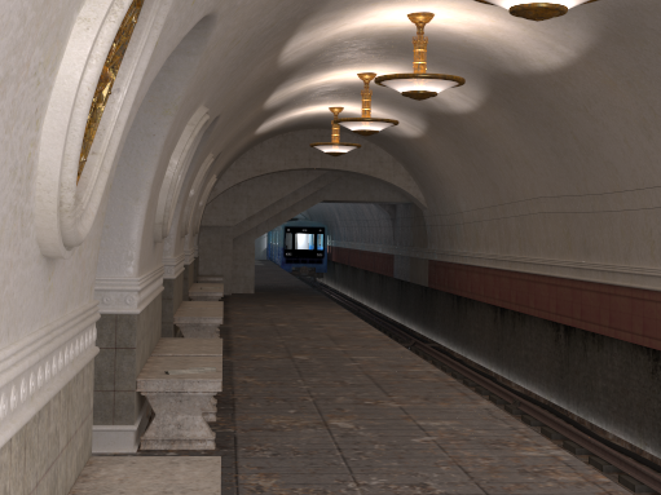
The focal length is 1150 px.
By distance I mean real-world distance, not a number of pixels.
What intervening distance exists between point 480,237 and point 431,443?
13808mm

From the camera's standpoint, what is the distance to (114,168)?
5454 millimetres

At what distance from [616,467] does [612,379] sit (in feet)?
8.44

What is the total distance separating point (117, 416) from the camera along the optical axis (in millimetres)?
8201

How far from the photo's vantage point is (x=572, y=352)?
16.8 m

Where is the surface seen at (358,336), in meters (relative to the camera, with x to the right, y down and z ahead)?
(0.44, 1.35, 17.57)

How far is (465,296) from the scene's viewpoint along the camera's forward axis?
937 inches

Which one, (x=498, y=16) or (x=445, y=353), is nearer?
(x=498, y=16)

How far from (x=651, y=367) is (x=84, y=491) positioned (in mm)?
10172

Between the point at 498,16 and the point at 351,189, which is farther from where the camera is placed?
the point at 351,189

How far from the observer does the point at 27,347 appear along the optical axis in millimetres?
3593

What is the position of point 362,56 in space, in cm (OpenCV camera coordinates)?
(44, -261, 1551)

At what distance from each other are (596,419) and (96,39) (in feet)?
44.0

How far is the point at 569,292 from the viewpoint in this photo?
16.6 m

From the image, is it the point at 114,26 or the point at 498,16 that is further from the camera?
the point at 498,16

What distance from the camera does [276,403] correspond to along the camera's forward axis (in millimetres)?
10604

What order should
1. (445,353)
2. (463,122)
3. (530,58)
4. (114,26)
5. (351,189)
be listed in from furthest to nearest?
(351,189), (445,353), (463,122), (530,58), (114,26)

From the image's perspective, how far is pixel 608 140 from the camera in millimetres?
13558

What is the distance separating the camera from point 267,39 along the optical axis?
10.3 m

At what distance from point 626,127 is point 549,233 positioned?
4.86 m

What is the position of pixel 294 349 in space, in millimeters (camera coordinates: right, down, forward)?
(-482, 1360, 15488)

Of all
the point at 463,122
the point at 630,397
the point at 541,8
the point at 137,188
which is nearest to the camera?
the point at 541,8

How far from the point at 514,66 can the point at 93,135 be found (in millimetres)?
10431
